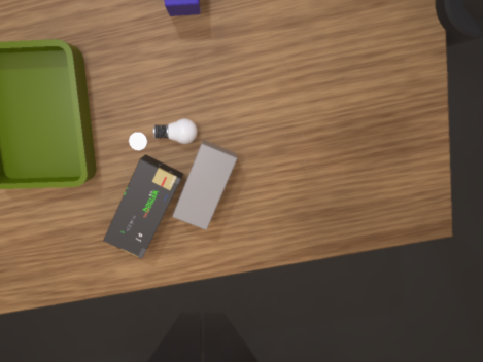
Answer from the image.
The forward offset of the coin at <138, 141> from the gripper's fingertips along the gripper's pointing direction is 34.8 centimetres.
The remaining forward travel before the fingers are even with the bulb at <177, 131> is 32.1 centimetres.
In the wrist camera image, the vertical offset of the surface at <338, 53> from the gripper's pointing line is 14.0 centimetres up.
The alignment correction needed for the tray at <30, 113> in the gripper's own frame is 20.4 centimetres to the left and 7.5 centimetres up.
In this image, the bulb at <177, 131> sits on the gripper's left.
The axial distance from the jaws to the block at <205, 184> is 29.9 centimetres.
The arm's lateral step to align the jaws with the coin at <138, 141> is 7.6 centimetres to the left.
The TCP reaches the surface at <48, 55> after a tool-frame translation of 17.4 centimetres to the left, 14.0 centimetres up and 34.7 centimetres forward.
